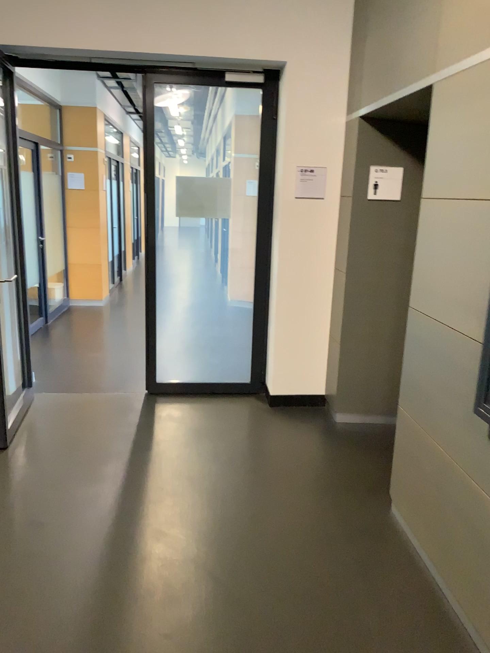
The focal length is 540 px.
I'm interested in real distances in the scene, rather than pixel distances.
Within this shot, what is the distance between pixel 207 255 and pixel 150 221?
0.49 m

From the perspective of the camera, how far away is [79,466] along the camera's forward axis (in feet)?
10.3

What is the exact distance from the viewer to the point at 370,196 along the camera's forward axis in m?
3.54

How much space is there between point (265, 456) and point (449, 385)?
1.49 metres

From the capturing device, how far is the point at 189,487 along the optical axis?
2980mm

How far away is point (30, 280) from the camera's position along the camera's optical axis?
4141 millimetres

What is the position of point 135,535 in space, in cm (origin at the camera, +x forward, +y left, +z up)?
(254, 51, -101)

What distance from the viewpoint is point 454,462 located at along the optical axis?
2.13m

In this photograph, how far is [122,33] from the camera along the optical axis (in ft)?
11.6

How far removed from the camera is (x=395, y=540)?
2.57 m

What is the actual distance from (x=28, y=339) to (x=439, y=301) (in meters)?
3.73

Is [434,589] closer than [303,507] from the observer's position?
Yes

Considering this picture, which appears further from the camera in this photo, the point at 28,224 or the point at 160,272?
the point at 160,272

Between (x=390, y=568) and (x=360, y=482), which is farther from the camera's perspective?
(x=360, y=482)

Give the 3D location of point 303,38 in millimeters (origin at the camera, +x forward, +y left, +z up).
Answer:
(3625, -398, 1875)

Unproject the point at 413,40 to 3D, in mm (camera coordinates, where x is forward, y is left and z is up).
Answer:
(2602, -811, 1334)

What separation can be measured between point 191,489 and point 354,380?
148 cm

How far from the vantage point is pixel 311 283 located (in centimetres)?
397

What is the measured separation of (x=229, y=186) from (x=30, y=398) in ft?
7.04

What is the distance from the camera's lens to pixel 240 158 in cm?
403

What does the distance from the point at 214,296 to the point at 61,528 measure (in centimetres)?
216

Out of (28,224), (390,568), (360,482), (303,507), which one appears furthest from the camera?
(28,224)

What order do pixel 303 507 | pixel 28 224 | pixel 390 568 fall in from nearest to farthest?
pixel 390 568 → pixel 303 507 → pixel 28 224
